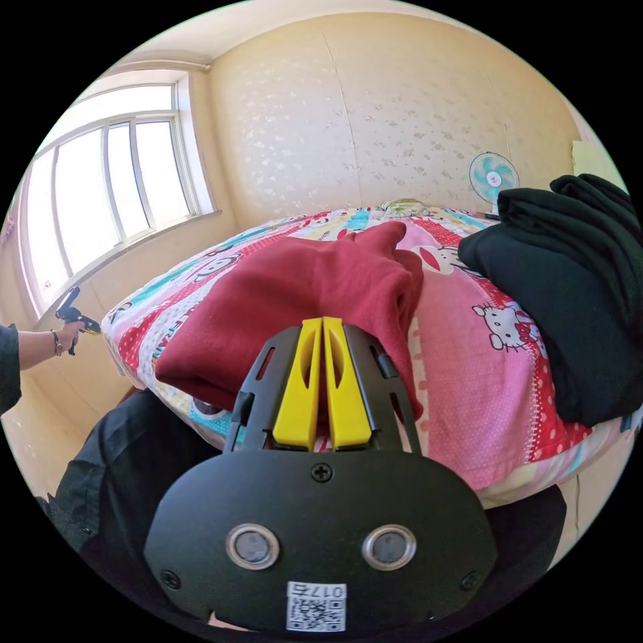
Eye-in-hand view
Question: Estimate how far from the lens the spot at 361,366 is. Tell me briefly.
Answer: Along the camera's viewing axis, the spot at 361,366 is 0.085 m out.

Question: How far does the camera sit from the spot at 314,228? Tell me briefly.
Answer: The estimated depth of the spot at 314,228 from the camera is 0.771 m.

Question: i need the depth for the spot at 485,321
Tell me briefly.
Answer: From the lens, the spot at 485,321 is about 0.151 m away.

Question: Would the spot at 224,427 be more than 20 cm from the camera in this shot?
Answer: No

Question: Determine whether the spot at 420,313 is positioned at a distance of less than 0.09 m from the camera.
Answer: No

